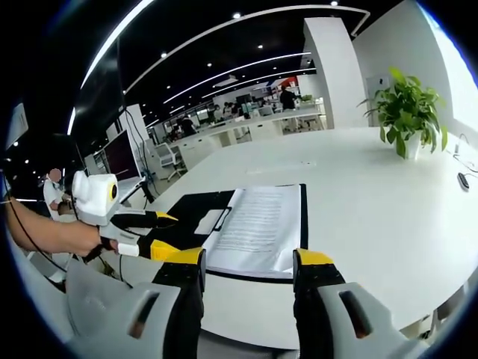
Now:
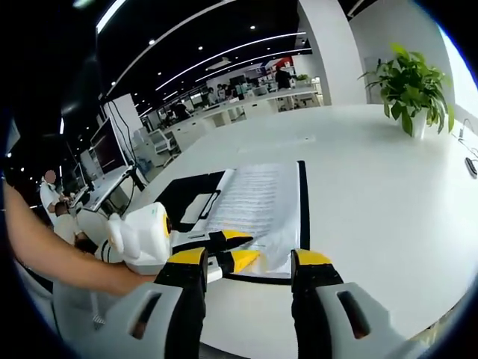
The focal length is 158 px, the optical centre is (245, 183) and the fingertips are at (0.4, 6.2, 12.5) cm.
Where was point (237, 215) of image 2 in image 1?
[247, 227]
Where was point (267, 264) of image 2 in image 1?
[271, 267]
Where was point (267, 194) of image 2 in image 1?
[273, 211]
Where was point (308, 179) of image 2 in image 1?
[309, 199]
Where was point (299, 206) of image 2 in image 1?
[299, 221]
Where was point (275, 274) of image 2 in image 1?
[278, 275]
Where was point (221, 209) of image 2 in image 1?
[232, 222]
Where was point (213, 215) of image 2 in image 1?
[225, 227]
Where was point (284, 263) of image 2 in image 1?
[287, 267]
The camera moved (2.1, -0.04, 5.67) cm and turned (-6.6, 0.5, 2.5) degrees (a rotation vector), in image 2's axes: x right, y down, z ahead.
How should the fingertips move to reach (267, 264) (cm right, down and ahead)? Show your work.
Match in image 1: (271, 267)
Lens distortion: too large to triangulate
Depth by eye ≈ 19.7 cm
Right of the camera ≈ 3.0 cm
Down from the camera ≈ 11.3 cm
From the fingertips = (right, down, depth) − fingertips = (3.0, 11.3, 19.7) − (0.4, 6.2, 12.5) = (2.6, 5.1, 7.2) cm
Between the fingers? no
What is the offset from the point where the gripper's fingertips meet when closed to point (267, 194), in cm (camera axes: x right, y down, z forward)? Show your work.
Match in image 1: (273, 211)
Lens distortion: small
Without the rotation = (273, 211) rotated by (6.6, -0.5, -2.5) degrees = (272, 191)
Parallax in x = 272 − 267 = 5 px, too small to triangulate
Depth by eye ≈ 32.8 cm
Right of the camera = (x − centre x) × depth ÷ focal length = (267 − 245) × 32.8 ÷ 158 = 4.6 cm
Down from the camera = (y − centre y) × depth ÷ focal length = (194 − 183) × 32.8 ÷ 158 = 2.3 cm
From the fingertips = (right, down, depth) − fingertips = (4.6, 2.3, 32.8) − (0.4, 6.2, 12.5) = (4.2, -3.9, 20.3) cm
Between the fingers? no
